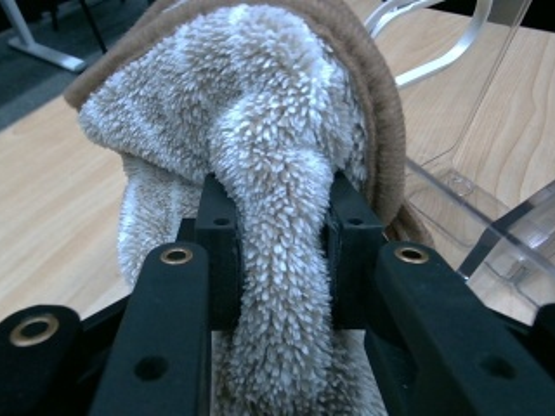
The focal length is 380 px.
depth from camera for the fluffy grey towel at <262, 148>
roughly 9.3 centimetres
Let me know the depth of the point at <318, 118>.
roughly 9.6 centimetres
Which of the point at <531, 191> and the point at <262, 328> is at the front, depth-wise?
the point at <262, 328>
